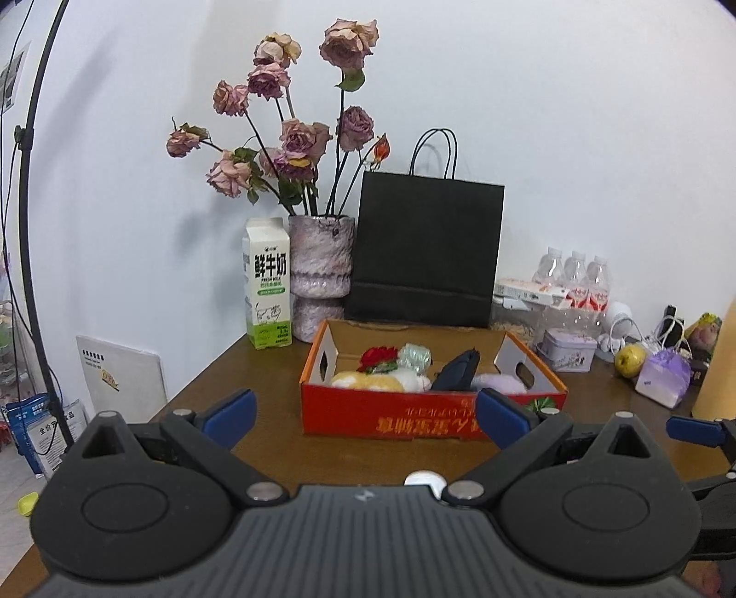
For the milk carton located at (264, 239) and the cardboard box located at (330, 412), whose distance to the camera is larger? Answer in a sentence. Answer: Out of the milk carton located at (264, 239) and the cardboard box located at (330, 412), the one further from the camera is the milk carton.
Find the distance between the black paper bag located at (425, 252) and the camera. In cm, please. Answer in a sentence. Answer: The distance from the camera to the black paper bag located at (425, 252) comes out to 57.9 cm.
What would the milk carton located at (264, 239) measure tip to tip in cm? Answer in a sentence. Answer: Tip to tip, the milk carton located at (264, 239) measures about 23.0 cm.
